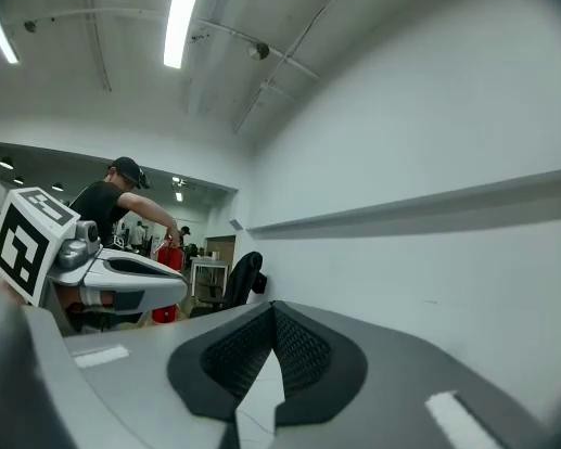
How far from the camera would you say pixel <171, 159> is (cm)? Close to 223.7 centimeters.
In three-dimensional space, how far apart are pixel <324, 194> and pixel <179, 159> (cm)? That's roughly 241.1 centimeters.
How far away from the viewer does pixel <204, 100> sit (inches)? It's 86.6 inches away.
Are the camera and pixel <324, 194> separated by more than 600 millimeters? yes
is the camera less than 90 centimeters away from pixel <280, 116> no
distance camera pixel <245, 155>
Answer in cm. About 295.0 centimeters.
